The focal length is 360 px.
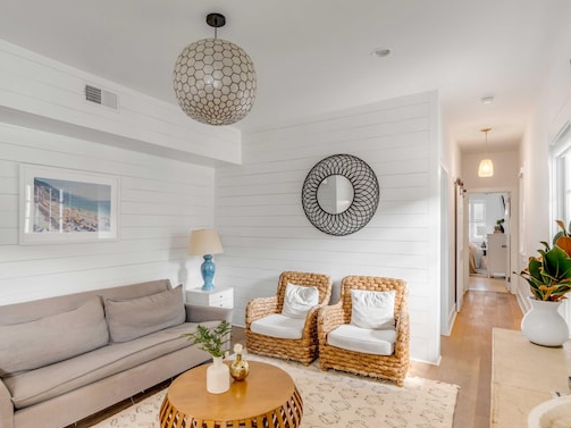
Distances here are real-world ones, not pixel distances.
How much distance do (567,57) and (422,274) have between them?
2055 mm

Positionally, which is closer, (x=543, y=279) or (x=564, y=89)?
(x=543, y=279)

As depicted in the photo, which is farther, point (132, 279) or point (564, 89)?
point (132, 279)

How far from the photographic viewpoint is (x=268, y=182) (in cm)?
461

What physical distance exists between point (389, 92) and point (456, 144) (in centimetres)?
302

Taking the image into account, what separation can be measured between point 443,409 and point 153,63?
3.50 m

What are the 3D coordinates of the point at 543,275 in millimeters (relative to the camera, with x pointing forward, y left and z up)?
(1719, -1186, -285)

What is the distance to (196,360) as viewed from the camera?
10.5ft

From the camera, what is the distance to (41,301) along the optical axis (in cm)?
286

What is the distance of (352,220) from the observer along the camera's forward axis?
399 cm

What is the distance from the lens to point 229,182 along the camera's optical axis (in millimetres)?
4903

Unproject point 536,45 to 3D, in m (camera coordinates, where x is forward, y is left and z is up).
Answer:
(2.79, -1.85, 1.24)

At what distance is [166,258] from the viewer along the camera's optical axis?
4228 mm

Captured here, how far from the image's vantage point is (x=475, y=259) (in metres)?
9.76

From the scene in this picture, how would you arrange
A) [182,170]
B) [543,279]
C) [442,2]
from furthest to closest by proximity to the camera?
[182,170], [442,2], [543,279]

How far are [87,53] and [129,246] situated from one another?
1.93m

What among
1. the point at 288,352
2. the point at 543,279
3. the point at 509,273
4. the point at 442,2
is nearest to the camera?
the point at 543,279

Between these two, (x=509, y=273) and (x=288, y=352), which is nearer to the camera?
(x=288, y=352)

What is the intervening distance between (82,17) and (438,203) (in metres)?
3.29

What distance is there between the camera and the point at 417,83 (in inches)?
135

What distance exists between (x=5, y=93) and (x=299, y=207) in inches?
117

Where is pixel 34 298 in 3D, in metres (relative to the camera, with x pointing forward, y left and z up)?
(2.95, 2.14, -0.72)

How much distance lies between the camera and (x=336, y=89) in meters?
3.55
